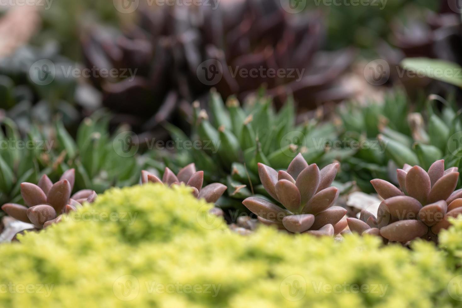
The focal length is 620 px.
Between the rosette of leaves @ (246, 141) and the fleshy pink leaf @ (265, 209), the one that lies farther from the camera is the rosette of leaves.
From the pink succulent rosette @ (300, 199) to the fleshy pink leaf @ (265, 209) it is 0.7 inches.
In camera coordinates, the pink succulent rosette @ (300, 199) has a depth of 11.8 inches.
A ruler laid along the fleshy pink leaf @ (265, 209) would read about 1.0 inches.
